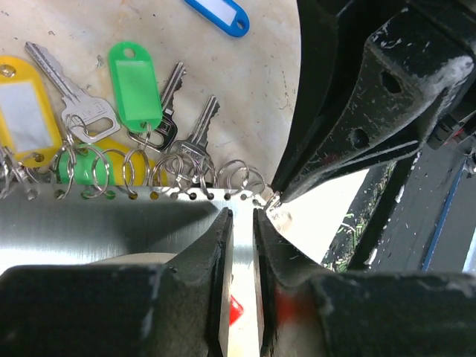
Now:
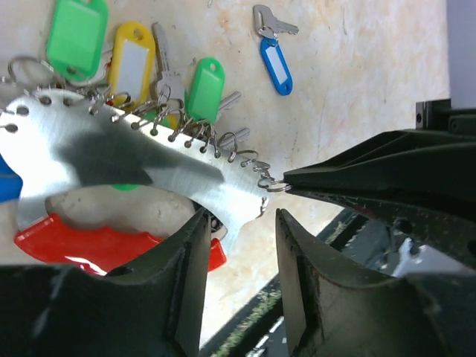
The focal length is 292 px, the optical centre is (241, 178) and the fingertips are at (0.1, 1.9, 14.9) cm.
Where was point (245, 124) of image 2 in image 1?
[208, 96]
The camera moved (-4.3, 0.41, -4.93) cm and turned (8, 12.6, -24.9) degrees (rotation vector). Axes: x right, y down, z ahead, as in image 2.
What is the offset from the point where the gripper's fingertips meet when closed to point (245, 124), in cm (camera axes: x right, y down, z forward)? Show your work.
In image 1: (208, 96)
Lens distortion: small
Corrected for the turn = (208, 96) rotated by (-8, -12.6, 24.9) degrees = (174, 115)
Disparity in x = 174 - 245 = -71 px
Pixels from centre = 174 - 241 = -67 px
Depth = (focal length * move right - pixels from centre * move ahead) / disparity = (292 * (-4.3) - (-67) * (-4.93)) / (-71) = (-1255.6 - 330.31) / (-71) = -1585.91 / (-71) = 22.3 cm
Right of the camera = (x - centre x) * depth / focal length = (245 - 241) * 22.3 / 292 = 0.3 cm
Down from the camera = (y - centre y) * depth / focal length = (124 - 178) * 22.3 / 292 = -4.1 cm
Offset = (right, down, depth) - fingertips = (0.3, -4.1, 22.3) - (0.1, 1.9, 14.9) = (0.2, -6.0, 7.4) cm
Between the fingers? no
